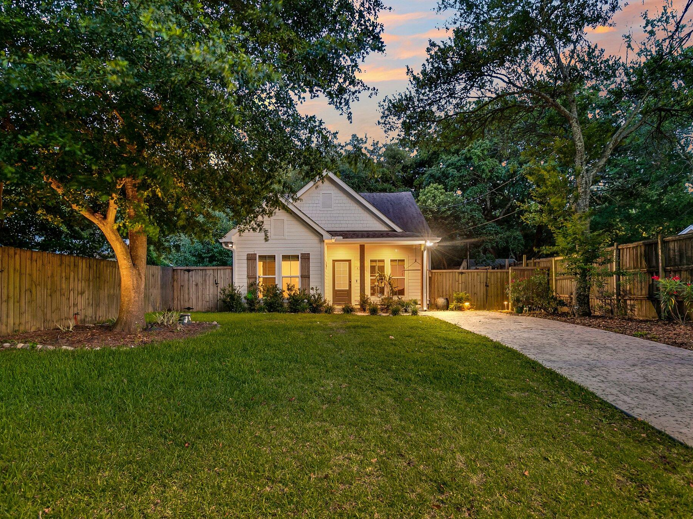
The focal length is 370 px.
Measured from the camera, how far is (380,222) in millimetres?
15158

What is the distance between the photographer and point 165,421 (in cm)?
305

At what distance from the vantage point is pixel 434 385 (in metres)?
4.28

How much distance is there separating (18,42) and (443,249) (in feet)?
72.6

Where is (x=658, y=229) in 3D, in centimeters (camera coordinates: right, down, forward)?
(1507, -146, 1838)

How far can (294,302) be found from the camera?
487 inches

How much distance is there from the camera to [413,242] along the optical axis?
1385cm

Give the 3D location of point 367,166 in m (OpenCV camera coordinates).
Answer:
(0.35, -1.58, 6.28)

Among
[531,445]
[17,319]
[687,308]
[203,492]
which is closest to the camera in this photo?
[203,492]

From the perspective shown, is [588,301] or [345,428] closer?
[345,428]

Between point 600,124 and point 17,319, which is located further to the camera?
point 600,124

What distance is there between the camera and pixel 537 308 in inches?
493

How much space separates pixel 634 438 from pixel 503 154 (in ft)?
62.1

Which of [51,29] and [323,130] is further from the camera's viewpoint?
[323,130]

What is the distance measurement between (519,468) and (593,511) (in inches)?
19.0

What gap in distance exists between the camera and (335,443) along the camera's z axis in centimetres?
287

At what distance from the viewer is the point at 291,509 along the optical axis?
2.10m

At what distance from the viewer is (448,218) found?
2233 cm

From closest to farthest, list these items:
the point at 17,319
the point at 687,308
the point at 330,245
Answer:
the point at 17,319, the point at 687,308, the point at 330,245

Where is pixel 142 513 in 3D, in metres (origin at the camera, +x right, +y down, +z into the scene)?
(-1.13, 1.41, 1.99)

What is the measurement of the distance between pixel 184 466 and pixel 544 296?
481 inches

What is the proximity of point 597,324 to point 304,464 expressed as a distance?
9083mm

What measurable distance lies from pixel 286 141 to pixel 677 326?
879 centimetres
